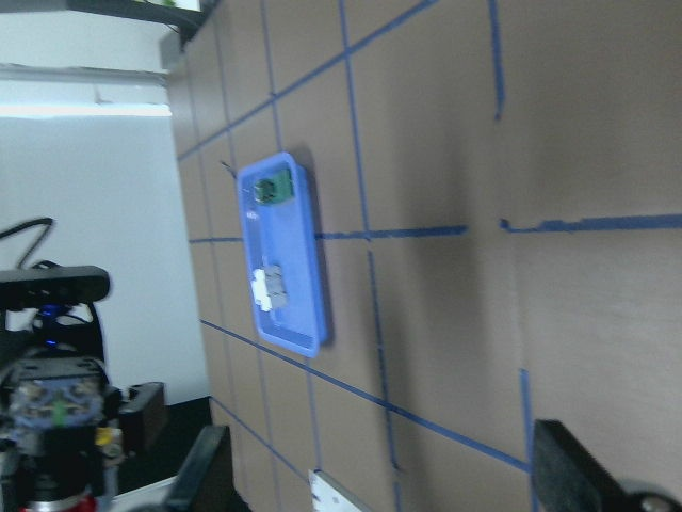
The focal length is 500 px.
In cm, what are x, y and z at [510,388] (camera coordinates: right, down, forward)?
(17.2, 13.4, 50.6)

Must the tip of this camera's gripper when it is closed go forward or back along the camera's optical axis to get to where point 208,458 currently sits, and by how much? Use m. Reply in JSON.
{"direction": "back", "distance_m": 0.036}

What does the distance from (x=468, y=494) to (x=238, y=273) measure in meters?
0.723

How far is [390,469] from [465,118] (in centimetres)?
50.8

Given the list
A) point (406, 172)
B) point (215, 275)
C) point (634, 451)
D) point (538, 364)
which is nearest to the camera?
point (634, 451)

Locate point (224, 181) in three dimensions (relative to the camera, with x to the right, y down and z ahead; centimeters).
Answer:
(-26.9, -17.2, 112.5)

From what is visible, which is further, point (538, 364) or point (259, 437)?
point (259, 437)

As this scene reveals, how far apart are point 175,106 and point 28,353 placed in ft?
3.736

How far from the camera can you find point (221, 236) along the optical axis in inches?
47.39

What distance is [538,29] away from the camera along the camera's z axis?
0.418 m

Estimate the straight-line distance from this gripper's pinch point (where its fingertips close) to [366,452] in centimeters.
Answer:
67.0

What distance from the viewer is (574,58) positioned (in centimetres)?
39.6

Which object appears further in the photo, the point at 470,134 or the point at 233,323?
the point at 233,323

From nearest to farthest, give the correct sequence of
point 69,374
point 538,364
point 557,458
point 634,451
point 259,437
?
point 557,458 → point 69,374 → point 634,451 → point 538,364 → point 259,437

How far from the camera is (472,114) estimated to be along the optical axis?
494 millimetres

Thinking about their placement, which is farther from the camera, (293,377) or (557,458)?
(293,377)

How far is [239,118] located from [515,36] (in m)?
0.665

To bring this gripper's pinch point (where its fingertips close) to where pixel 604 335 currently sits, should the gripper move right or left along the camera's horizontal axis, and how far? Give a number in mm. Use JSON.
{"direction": "right", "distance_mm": 206}

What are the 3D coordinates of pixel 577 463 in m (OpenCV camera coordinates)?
(0.057, 0.050, 0.119)

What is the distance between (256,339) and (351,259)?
1.589 feet

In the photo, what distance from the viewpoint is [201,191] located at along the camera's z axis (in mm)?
1276

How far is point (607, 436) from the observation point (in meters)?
0.423

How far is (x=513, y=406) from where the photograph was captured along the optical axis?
50.7cm

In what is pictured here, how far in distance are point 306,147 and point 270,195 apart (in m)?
0.118

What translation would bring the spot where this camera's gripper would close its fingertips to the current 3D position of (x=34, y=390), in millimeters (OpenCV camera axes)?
(-182, 16, 112)

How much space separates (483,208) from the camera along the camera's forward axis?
501mm

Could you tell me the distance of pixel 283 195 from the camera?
2.696ft
